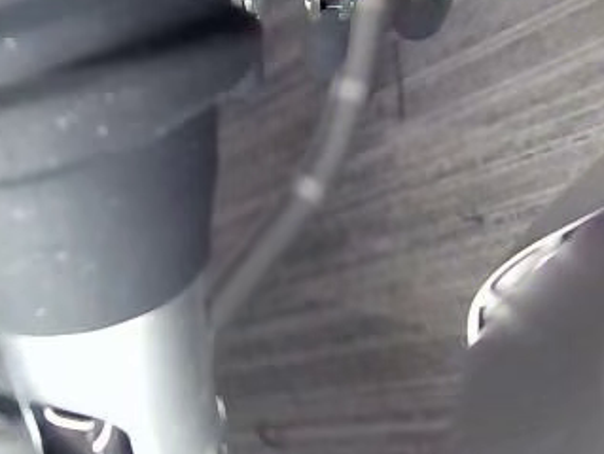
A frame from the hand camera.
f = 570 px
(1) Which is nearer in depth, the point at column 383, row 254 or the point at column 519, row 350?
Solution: The point at column 519, row 350.
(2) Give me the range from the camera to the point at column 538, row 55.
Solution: 58.3 cm.
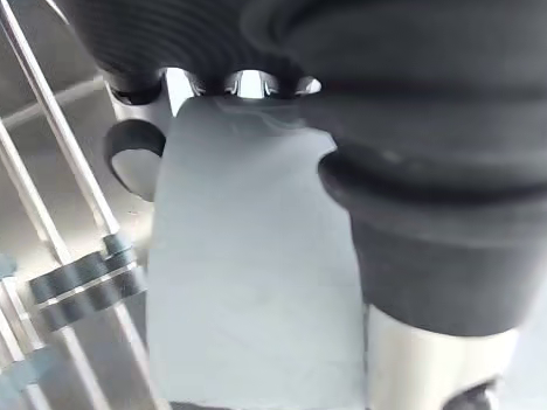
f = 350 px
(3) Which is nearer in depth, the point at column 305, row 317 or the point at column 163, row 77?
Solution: The point at column 305, row 317.
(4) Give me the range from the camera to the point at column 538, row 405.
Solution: 8.3 cm.
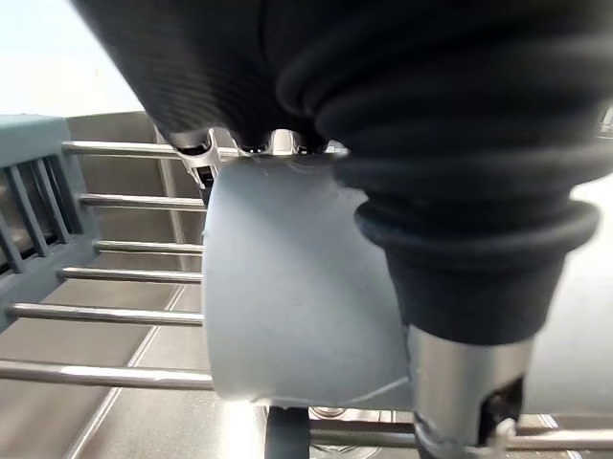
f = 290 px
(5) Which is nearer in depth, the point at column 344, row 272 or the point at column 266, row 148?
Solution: The point at column 344, row 272.
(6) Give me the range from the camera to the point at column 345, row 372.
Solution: 8.3 cm.
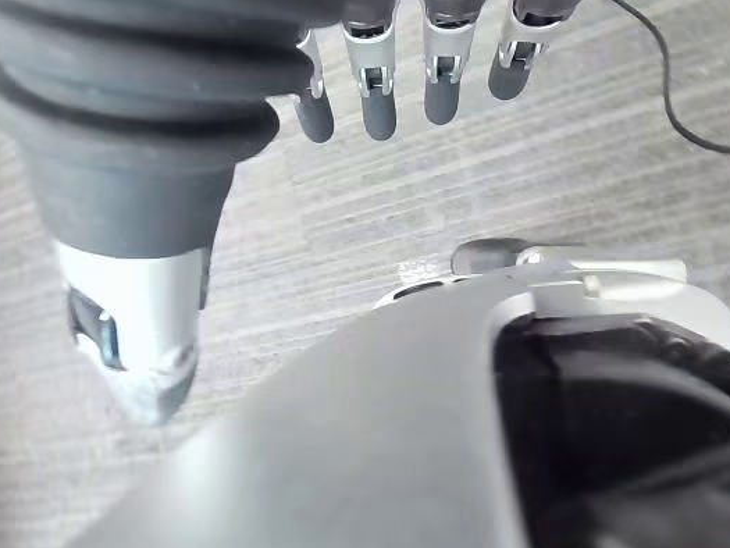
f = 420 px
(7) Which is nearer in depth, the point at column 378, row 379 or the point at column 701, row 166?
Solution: The point at column 378, row 379.
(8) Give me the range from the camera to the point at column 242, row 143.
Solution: 6.3 cm.
